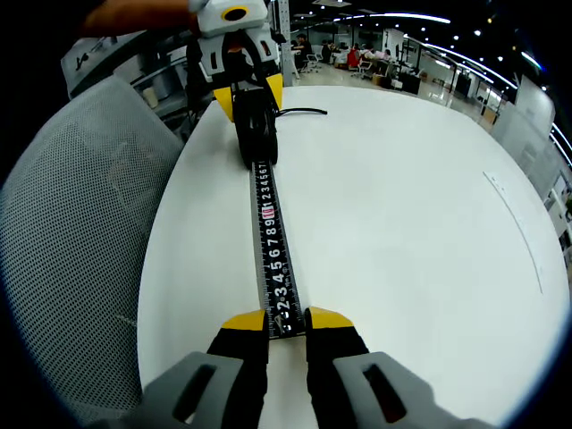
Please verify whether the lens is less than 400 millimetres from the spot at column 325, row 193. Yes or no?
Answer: yes
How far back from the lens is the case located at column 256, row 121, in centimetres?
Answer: 18.2 centimetres
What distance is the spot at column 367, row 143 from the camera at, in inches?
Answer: 10.1 inches
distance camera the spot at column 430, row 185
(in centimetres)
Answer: 20.2 centimetres
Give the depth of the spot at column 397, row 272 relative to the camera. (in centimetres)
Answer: 13.9 centimetres
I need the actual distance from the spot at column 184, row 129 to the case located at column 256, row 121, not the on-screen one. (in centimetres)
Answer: 135.0 centimetres
